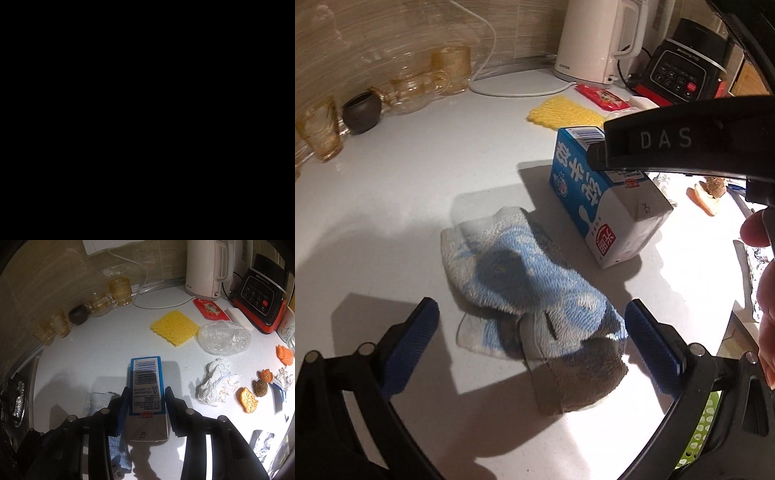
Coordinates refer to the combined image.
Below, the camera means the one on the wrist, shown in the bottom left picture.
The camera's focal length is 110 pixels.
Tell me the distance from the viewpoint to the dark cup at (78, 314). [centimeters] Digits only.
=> 30.8
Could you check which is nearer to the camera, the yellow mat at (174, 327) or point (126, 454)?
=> point (126, 454)
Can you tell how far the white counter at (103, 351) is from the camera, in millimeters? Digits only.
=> 255
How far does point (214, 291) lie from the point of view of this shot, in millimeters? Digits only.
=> 291
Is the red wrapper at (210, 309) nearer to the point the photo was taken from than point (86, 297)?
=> yes
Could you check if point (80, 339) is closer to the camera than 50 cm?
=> yes
